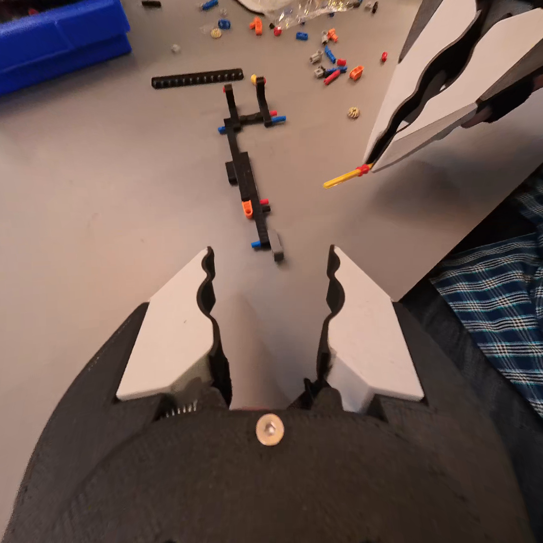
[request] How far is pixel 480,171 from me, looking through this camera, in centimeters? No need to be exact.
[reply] 23
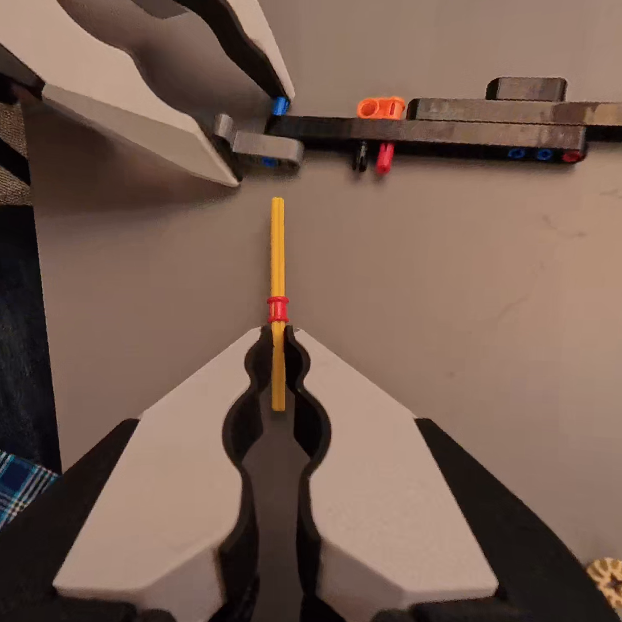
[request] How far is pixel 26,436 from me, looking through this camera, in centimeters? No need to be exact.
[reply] 19
